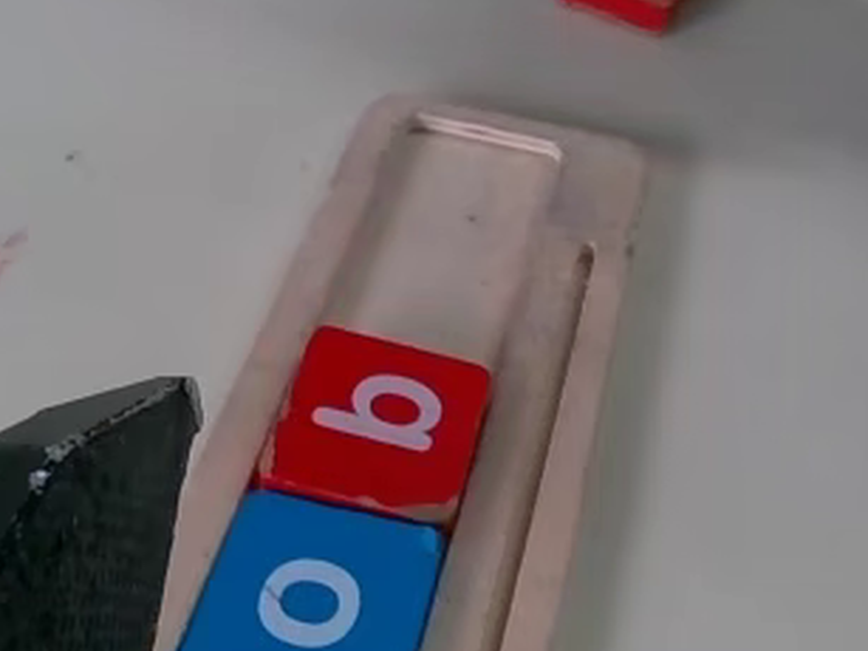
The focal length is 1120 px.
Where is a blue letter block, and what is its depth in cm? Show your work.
Location: (315, 607)
Edge pixels: (210, 577), (420, 634)
Apparent size = sqrt((420 - 210)^2 + (634 - 577)^2) = 218 px
Actual size: about 3.1 cm
Distance from the camera = focal length * actual size / apparent size = 1120 * 3.1 / 218 = 15.9 cm
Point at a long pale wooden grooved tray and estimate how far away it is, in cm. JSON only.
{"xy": [470, 233], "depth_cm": 21.0}
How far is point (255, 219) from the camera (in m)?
0.206
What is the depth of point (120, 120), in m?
0.219
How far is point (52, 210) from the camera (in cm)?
20.3
